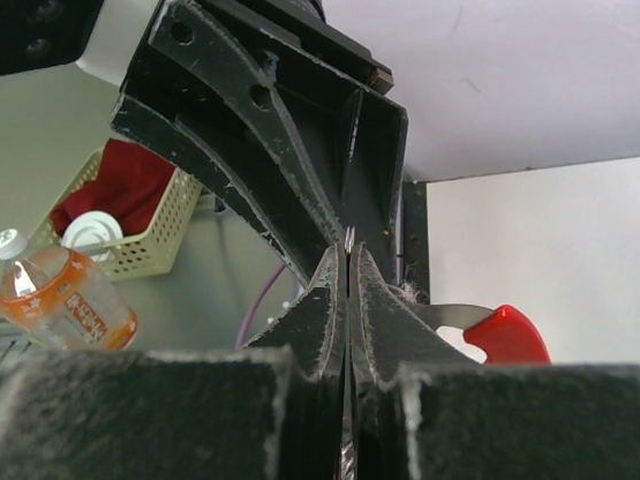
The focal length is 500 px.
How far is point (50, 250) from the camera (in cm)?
55.2
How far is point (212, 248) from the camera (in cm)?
74.5
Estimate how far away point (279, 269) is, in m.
0.670
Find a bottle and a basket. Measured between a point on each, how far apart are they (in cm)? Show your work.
Bottle: at (59, 300), depth: about 53.4 cm
Basket: at (136, 255), depth: about 69.7 cm
Gap in the image plane: about 3.4 cm
Depth gap = 69.7 - 53.4 = 16.3 cm
Straight-line distance = sqrt(gap in the image plane^2 + depth gap^2) = sqrt(3.4^2 + 16.3^2) = 16.7 cm
